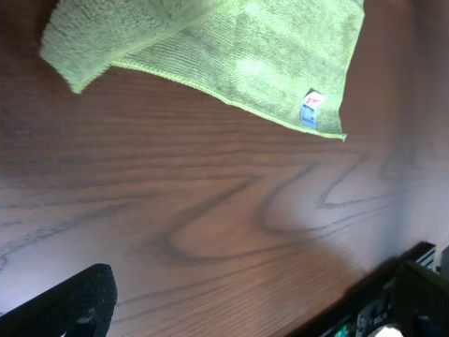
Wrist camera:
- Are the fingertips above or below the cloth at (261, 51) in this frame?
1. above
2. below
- 2.
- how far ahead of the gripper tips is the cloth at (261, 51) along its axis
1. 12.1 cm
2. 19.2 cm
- 2.
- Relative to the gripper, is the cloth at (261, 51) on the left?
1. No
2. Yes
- 1.
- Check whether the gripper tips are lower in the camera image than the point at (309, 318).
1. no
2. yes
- 1.
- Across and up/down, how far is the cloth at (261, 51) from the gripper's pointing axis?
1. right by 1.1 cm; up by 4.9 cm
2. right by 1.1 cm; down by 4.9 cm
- 1.
